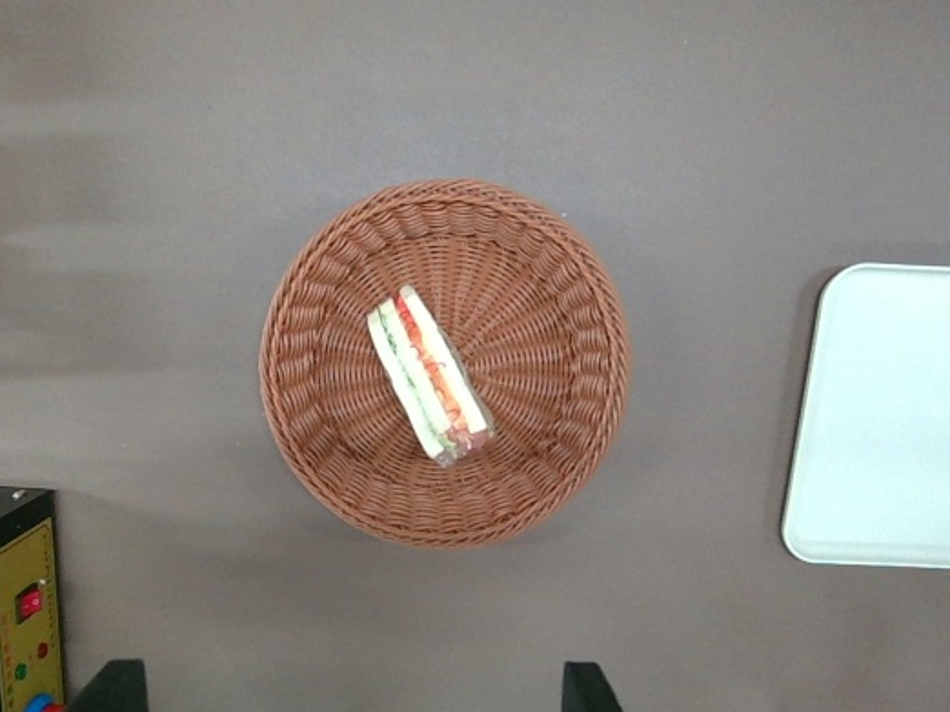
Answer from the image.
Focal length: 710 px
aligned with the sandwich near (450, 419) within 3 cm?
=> no
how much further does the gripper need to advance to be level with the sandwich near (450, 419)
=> 35 cm
